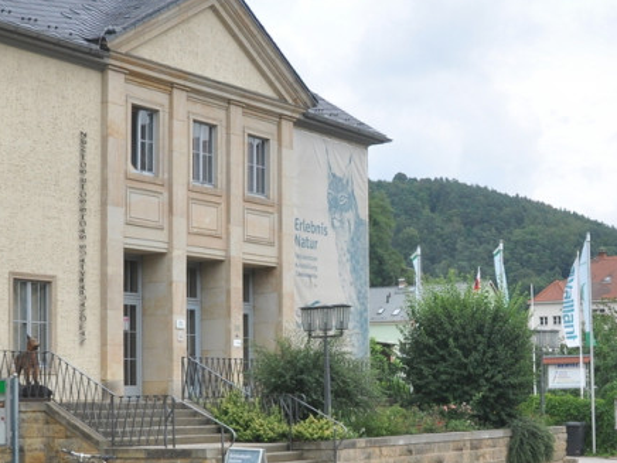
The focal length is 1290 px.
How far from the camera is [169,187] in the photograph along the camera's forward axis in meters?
28.5

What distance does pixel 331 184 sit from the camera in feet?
111

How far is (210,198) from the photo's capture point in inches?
1164

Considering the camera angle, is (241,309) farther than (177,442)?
Yes

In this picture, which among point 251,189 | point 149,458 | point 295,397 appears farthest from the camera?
point 251,189

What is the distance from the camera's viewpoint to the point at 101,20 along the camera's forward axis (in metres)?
28.5

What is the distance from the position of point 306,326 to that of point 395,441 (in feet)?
9.49

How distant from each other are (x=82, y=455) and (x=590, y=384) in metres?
19.6

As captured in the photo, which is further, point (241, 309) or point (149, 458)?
point (241, 309)

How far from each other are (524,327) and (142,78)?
10526 millimetres

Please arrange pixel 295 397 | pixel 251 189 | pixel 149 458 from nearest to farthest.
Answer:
1. pixel 149 458
2. pixel 295 397
3. pixel 251 189

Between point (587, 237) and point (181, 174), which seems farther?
point (587, 237)

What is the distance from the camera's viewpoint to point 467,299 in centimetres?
3098

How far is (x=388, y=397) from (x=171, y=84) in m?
8.71

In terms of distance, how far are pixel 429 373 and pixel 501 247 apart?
886cm

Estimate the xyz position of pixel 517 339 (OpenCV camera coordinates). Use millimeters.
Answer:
(4943, 2542, 30292)

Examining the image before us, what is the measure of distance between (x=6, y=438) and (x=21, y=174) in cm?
841

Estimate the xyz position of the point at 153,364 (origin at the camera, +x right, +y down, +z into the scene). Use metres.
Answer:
(-3.34, 2.89, 28.28)

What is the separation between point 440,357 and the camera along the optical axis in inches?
1199

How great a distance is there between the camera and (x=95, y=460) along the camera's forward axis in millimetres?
20987

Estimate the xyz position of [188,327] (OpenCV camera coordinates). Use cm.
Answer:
(-270, 220, 2966)

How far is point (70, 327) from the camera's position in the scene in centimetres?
2603

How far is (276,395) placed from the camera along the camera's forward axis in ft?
87.1
